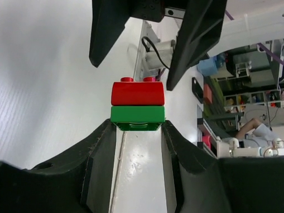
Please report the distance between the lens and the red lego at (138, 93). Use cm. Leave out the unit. 13.5
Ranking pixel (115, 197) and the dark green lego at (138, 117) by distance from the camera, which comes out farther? pixel (115, 197)
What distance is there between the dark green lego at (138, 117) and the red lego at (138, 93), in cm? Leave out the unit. 1.6
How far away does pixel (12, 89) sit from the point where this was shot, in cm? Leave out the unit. 26.1
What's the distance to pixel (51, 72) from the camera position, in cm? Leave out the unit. 31.2
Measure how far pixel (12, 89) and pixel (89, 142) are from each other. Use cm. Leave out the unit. 20.7
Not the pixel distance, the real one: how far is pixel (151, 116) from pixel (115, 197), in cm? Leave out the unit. 32.0
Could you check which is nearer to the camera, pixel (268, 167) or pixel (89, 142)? pixel (268, 167)
